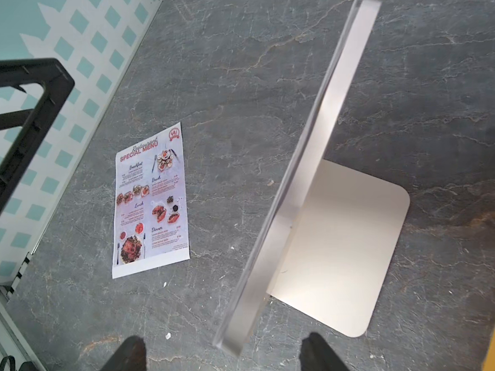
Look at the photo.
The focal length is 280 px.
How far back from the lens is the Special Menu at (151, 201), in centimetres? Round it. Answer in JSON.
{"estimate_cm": 44}
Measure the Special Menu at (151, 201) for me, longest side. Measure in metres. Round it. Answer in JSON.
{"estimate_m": 0.21}
